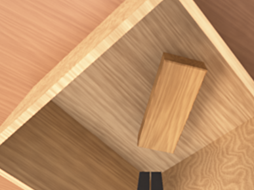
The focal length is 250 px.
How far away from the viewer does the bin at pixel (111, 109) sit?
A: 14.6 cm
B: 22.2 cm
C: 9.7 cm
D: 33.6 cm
B: 22.2 cm
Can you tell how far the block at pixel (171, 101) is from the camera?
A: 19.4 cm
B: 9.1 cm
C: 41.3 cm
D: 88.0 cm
A: 19.4 cm
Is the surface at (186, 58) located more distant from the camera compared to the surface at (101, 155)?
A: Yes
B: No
B: No
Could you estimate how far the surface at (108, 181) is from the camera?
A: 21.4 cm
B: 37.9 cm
A: 21.4 cm
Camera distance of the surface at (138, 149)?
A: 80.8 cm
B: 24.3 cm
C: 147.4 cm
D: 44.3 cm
B: 24.3 cm
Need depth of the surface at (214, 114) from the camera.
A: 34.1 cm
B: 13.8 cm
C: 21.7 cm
C: 21.7 cm
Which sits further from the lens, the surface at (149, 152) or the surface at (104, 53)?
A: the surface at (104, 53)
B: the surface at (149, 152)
B: the surface at (149, 152)
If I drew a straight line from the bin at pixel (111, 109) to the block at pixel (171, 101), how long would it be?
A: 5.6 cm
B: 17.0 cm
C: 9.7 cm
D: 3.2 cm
A: 5.6 cm
